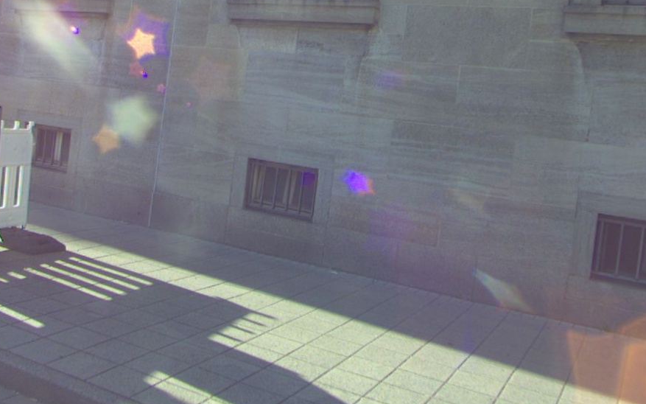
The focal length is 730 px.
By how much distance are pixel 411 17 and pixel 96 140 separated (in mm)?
4012

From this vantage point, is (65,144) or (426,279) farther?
(65,144)

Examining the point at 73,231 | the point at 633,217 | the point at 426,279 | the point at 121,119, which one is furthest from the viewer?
the point at 121,119

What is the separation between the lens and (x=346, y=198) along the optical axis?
7.33 meters

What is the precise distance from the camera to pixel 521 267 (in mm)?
6745

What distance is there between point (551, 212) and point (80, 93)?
5.47 meters

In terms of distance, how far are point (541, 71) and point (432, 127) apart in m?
1.05

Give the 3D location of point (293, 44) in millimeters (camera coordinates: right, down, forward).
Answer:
(-313, -1575, 7488)

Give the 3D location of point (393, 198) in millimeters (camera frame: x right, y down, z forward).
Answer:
(652, -44, 7151)

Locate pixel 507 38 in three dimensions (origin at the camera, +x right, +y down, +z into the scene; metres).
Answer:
(1.63, -1.42, 6.71)

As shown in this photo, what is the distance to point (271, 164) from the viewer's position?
7959mm

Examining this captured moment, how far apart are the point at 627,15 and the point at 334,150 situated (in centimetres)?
278

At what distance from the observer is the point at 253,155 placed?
304 inches

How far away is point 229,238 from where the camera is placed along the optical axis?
7.82 metres

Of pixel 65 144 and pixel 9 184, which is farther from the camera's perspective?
pixel 65 144

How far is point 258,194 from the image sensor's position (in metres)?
7.98

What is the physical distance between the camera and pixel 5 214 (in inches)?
256

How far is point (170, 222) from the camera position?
812cm

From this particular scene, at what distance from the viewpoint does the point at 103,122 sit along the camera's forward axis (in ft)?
27.9

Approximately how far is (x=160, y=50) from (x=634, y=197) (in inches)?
196

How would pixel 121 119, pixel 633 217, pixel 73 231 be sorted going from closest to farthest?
pixel 633 217 → pixel 73 231 → pixel 121 119

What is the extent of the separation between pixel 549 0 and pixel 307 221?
9.90ft
